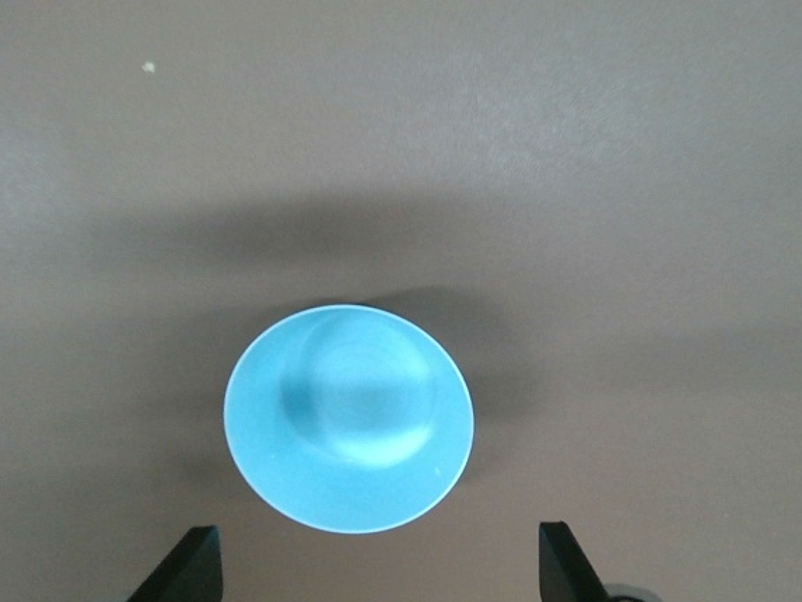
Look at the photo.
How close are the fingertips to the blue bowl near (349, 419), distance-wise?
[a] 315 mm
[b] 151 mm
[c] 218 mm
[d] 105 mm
[b] 151 mm
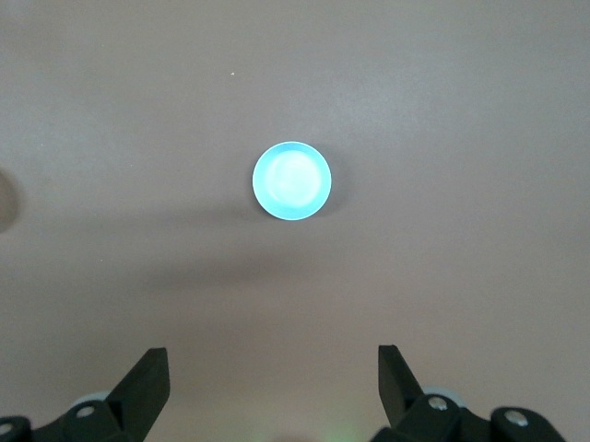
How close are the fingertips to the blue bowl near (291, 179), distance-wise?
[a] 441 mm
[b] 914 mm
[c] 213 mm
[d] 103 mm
[a] 441 mm
